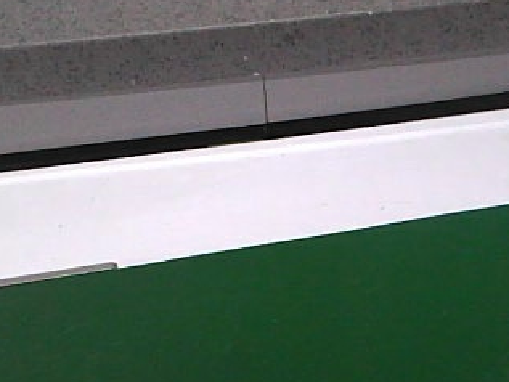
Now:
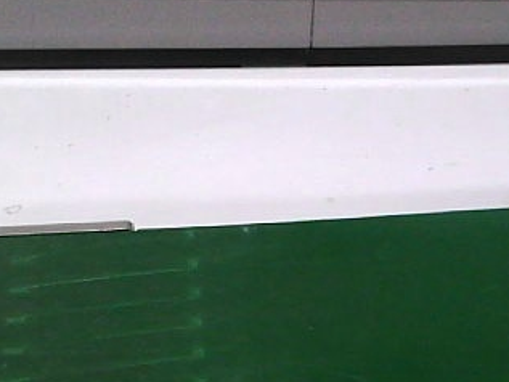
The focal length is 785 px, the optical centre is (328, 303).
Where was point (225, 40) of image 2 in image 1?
[190, 124]
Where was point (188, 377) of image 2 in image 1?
[176, 379]
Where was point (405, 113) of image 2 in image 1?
[355, 165]
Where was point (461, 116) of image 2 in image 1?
[406, 162]
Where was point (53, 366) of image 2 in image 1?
out of view
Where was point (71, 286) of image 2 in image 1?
[67, 318]
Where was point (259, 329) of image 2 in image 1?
[236, 334]
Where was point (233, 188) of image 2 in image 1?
[208, 243]
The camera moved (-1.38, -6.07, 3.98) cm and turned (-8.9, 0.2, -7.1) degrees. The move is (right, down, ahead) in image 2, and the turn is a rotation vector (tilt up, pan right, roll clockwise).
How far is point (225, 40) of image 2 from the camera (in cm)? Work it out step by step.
Match in image 1: (190, 124)
Lens distortion: small
Corrected for the turn = (190, 124) rotated by (8.9, -0.2, 7.1) degrees = (212, -27)
Disparity in y = -27 − 40 = -67 px
Pixels from centre = -27 − 303 = -330 px
Depth = (focal length × move down − pixels from centre × move ahead) ÷ disparity = (785 × (-6.07) − (-330) × 3.98) ÷ (-67) = (-4764.95 − (-1313.4)) ÷ (-67) = -3451.55 ÷ (-67) = 51.5 cm
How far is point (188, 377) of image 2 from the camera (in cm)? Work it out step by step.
Match in image 1: (176, 379)
Lens distortion: small
Corrected for the turn = (176, 379) rotated by (8.9, -0.2, 7.1) degrees = (173, 238)
Disparity in y = 238 − 377 = -139 px
Pixels from centre = 238 − 303 = -65 px
Depth = (focal length × move down − pixels from centre × move ahead) ÷ disparity = (785 × (-6.07) − (-65) × 3.98) ÷ (-139) = (-4764.95 − (-258.7)) ÷ (-139) = -4506.25 ÷ (-139) = 32.4 cm
